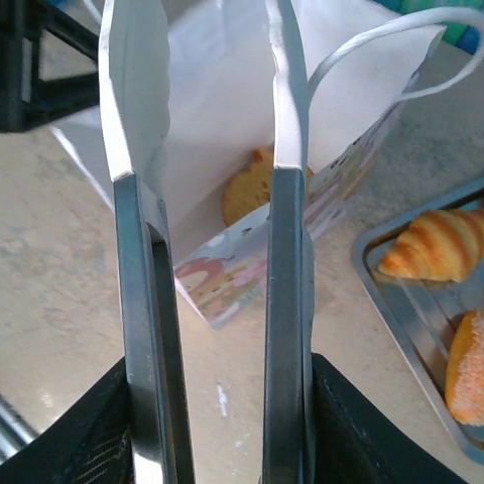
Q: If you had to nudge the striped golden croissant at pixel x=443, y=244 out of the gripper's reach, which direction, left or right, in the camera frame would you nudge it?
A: Right
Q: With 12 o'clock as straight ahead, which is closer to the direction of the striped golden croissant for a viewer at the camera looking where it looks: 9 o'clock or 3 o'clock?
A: 3 o'clock
